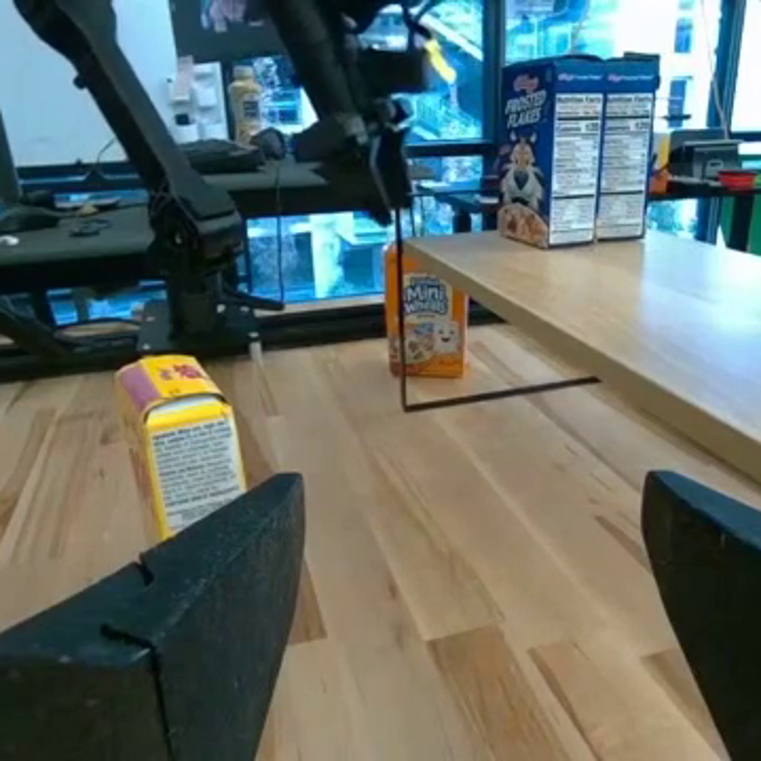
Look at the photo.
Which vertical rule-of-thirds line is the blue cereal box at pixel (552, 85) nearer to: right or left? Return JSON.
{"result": "right"}
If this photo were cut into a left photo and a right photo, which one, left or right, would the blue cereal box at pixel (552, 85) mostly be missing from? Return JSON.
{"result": "left"}
